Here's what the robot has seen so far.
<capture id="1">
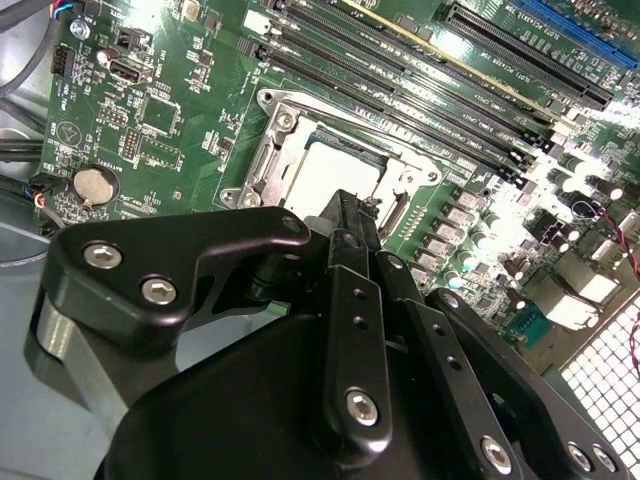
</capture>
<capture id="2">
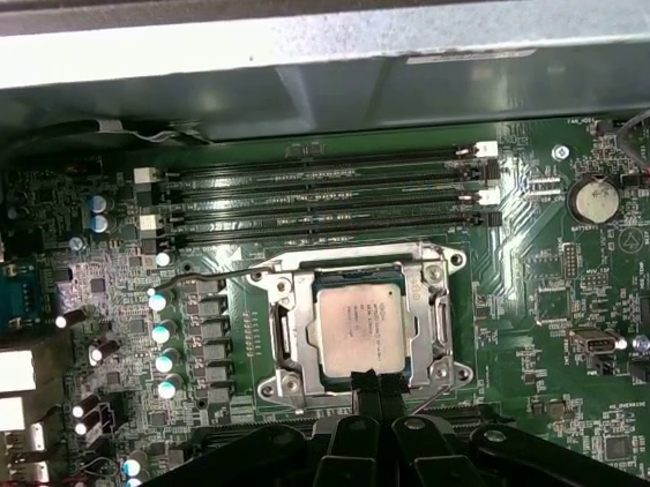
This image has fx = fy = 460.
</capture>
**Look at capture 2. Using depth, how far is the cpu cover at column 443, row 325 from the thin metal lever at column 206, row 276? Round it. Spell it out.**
Eleven centimetres.

